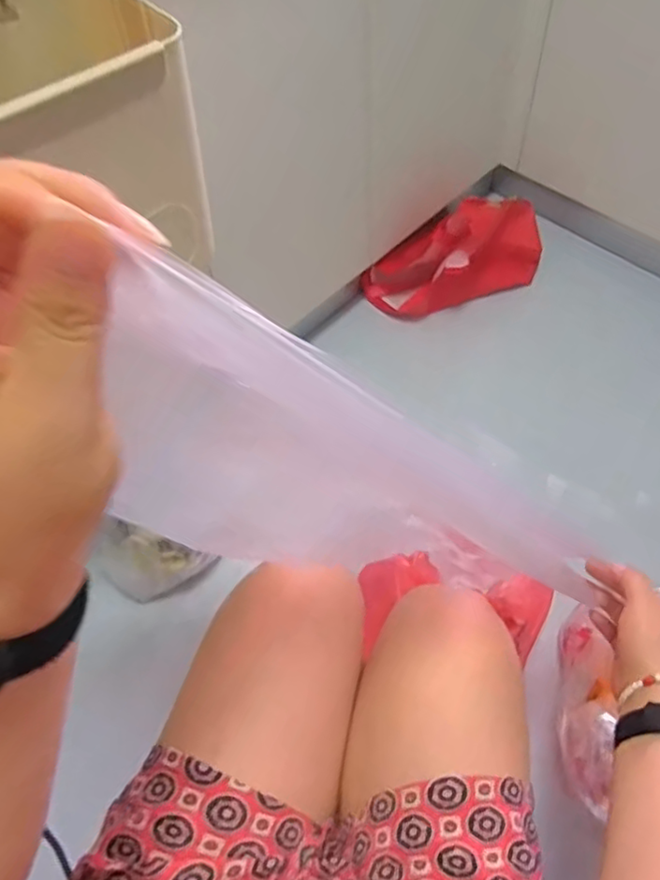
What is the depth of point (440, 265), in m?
1.268
